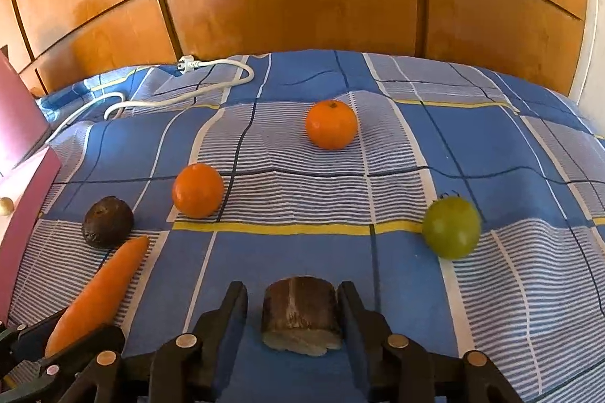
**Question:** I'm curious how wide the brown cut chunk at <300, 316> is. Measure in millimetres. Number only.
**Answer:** 29

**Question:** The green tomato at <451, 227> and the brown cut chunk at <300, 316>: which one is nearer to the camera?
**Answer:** brown cut chunk

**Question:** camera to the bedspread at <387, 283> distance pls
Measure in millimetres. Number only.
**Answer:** 128

